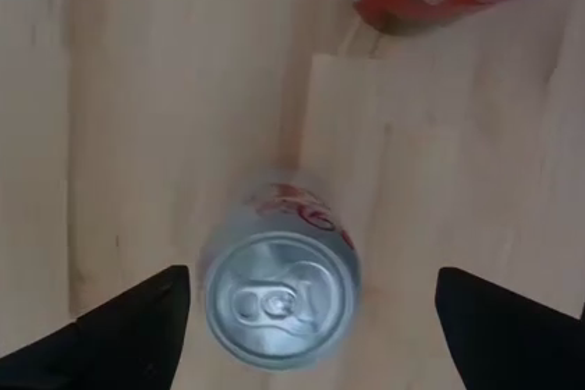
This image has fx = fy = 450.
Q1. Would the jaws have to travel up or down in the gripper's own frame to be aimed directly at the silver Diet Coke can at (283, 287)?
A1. down

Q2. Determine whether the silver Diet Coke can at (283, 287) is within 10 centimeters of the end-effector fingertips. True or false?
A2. true

